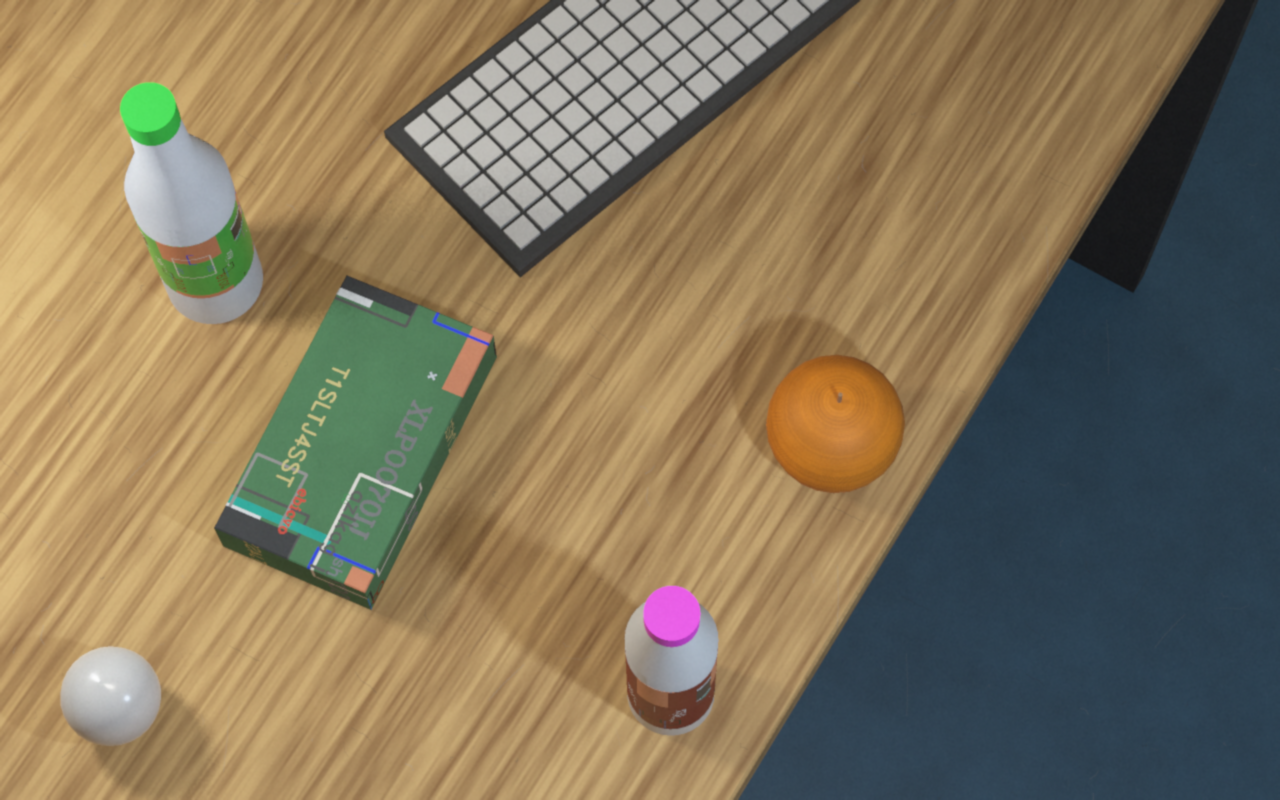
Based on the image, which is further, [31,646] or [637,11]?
[637,11]

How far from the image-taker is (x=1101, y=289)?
2.321 metres

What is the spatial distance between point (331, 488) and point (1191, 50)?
62.3 centimetres

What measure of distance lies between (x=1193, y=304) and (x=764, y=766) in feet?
1.820

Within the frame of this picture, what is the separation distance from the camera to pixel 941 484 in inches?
88.89

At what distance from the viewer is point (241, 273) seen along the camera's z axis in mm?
1607

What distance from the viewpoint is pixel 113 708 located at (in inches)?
59.31

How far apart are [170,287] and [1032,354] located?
927 millimetres

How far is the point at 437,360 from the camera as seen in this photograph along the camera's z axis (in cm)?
159.8

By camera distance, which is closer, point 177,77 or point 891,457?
point 891,457

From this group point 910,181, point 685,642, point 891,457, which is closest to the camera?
point 685,642

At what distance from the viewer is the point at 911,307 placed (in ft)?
5.407

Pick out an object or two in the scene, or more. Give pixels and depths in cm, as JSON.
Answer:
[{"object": "ball", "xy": [110, 696], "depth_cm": 150.6}, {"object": "bottle", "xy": [671, 662], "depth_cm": 143.2}]

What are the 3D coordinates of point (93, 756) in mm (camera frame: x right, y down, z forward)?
(-316, 206, 1550)

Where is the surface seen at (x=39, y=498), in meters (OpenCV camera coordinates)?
(-0.361, 0.059, 1.607)

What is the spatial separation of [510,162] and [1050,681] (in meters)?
0.773

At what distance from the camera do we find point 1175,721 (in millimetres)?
2182

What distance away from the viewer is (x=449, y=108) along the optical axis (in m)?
1.681
